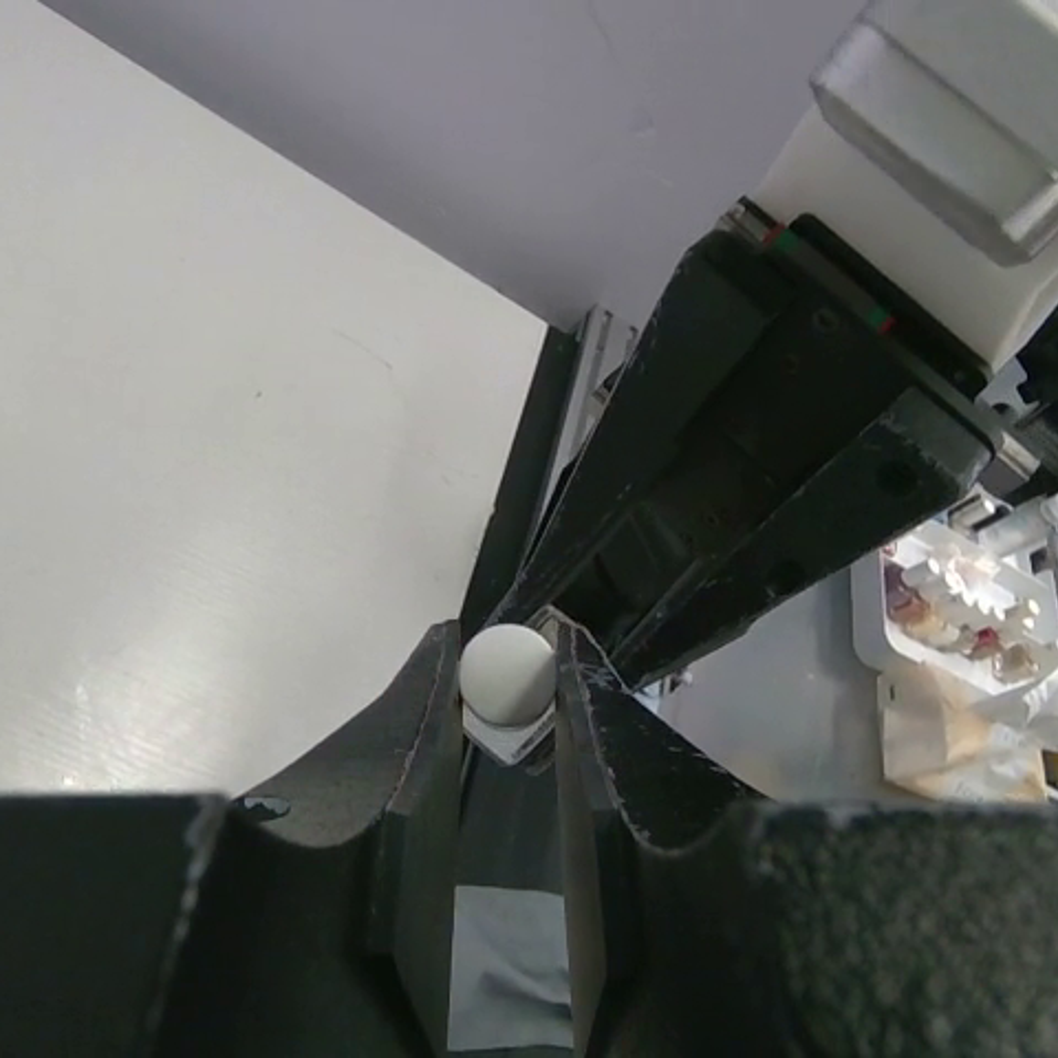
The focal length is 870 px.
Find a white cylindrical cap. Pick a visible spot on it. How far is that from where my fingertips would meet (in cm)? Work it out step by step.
Where the fingertips would meet: pixel (511, 642), depth ≈ 14.9 cm
White cylindrical cap: pixel (508, 660), depth ≈ 13.0 cm
Forward = object depth - fingertip depth = 13.0 - 14.9 = -1.9 cm
Right of the fingertips ≈ 0.0 cm
Down from the fingertips ≈ 0.1 cm
Distance = sqrt(forward^2 + right^2 + down^2) = sqrt((-1.9)^2 + 0.0^2 + 0.1^2) = 1.9 cm
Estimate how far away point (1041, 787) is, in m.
0.73
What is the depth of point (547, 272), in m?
0.78
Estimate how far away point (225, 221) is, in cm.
62.0
